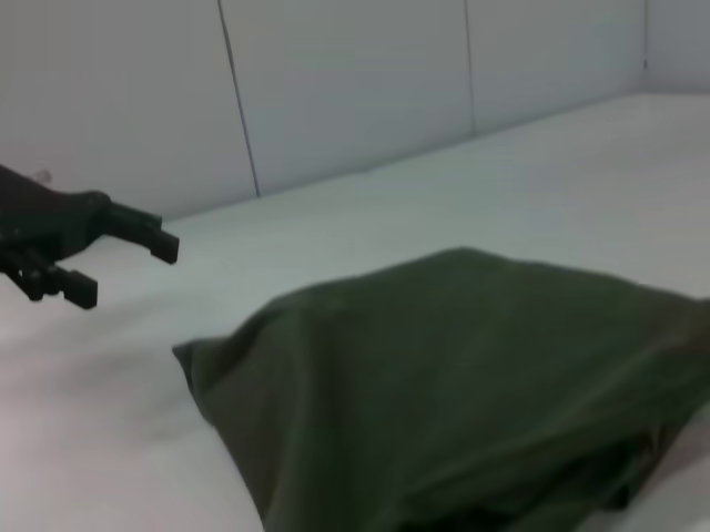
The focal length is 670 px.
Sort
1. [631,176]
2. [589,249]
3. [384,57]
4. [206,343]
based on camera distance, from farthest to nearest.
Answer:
[384,57]
[631,176]
[589,249]
[206,343]

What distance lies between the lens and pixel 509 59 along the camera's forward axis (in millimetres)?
1093

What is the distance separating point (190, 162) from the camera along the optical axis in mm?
885

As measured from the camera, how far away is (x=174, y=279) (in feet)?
2.142

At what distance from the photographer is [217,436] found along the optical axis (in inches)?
15.15

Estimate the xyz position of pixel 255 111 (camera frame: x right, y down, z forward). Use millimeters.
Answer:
(-143, -213, 910)

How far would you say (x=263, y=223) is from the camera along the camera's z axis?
800 millimetres

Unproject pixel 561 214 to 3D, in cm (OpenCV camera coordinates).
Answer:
(19.6, -5.3, 66.2)

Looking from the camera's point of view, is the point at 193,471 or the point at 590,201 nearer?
the point at 193,471

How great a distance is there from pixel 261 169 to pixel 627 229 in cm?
51.6

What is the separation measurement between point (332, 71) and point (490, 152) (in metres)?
0.254

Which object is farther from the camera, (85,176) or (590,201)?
(85,176)

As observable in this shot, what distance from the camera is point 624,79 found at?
4.014 feet

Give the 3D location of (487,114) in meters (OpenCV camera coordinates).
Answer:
(0.206, -0.252, 1.100)

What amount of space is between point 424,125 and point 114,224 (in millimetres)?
648

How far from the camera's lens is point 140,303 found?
605 millimetres

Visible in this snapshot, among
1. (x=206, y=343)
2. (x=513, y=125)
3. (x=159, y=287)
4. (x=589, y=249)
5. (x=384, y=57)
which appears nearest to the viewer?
(x=206, y=343)

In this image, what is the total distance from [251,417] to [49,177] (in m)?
0.564

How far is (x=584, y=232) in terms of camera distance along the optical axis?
0.600 m

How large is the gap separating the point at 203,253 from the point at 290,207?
160 mm

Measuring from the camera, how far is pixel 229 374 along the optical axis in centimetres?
42.5

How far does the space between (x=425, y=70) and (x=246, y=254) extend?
0.485 meters

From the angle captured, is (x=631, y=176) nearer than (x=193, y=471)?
No
